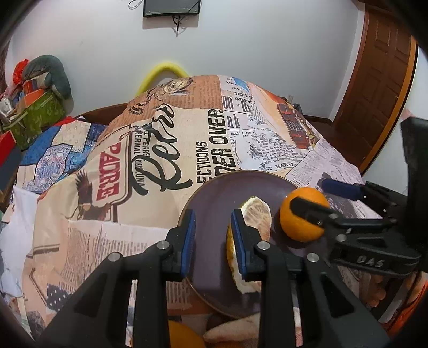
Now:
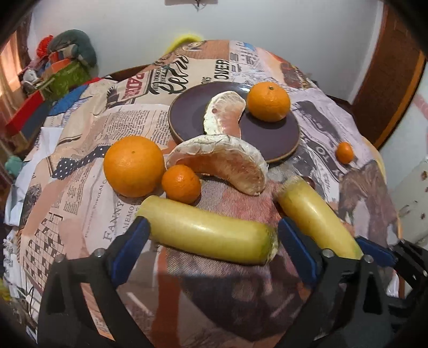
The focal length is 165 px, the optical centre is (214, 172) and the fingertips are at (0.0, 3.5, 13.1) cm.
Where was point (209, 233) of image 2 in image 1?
out of view
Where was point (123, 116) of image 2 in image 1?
[111, 251]
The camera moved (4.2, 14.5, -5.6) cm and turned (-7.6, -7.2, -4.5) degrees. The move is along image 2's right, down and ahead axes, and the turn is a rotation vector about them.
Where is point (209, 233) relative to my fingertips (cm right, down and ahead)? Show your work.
Match in image 1: out of view, so can't triangulate
Depth by eye ≈ 11.1 cm
Right of the camera ≈ -0.4 cm
Down from the camera ≈ 4.3 cm
Offset = (right, down, depth) - fingertips = (-0.4, 4.3, 11.1) - (0.0, 3.5, 13.1) = (-0.4, 0.8, -2.0) cm
Between the fingers? yes
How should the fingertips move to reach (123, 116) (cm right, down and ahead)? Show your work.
Match in image 1: (111, 251)
Lens distortion: too large to triangulate
Depth by eye ≈ 21.7 cm
Right of the camera ≈ -14.0 cm
Down from the camera ≈ -8.8 cm
Offset = (right, down, depth) - fingertips = (-14.0, -8.8, 21.7) - (0.0, 3.5, 13.1) = (-14.0, -12.3, 8.6) cm
Between the fingers? no
